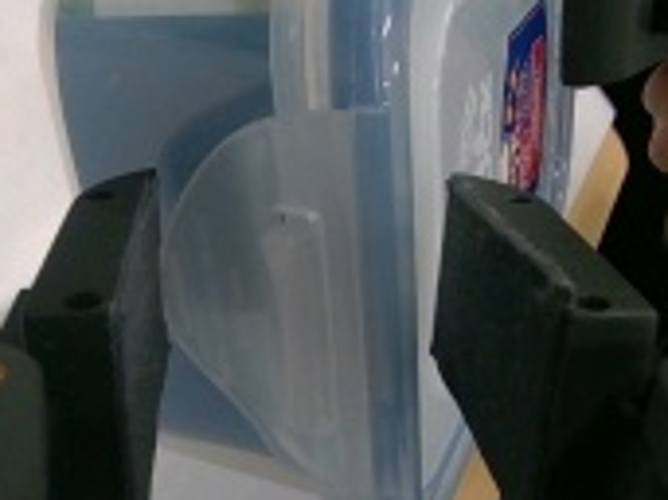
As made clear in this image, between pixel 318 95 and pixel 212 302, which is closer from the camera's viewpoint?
pixel 318 95

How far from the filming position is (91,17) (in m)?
0.140

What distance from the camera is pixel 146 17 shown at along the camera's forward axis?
133 mm

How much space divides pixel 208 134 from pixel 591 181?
0.339m

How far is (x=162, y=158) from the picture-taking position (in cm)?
14.0

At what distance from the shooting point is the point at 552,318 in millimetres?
84

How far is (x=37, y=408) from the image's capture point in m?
0.071

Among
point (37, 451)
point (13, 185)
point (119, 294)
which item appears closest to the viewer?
point (37, 451)

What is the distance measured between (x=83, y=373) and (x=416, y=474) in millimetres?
65

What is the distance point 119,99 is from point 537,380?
8.7 cm

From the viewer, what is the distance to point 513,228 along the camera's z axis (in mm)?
96

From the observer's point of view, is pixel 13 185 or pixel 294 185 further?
pixel 13 185

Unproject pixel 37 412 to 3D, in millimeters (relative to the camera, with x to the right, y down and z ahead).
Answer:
(-25, 14, 70)

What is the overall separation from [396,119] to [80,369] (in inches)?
1.90

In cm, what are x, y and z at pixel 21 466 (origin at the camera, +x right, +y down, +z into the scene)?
(-2.4, 1.7, 6.3)

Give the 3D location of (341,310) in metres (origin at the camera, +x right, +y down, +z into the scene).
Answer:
(0.001, 0.009, 0.120)

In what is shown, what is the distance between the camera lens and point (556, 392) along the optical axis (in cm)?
8.4

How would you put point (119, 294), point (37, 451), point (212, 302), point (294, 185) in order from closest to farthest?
point (37, 451) < point (119, 294) < point (294, 185) < point (212, 302)

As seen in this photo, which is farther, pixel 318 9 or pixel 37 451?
pixel 318 9

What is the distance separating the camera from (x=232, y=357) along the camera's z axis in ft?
0.451

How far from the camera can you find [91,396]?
81 mm

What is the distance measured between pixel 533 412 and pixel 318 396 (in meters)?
0.049

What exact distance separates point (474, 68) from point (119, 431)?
0.088 m
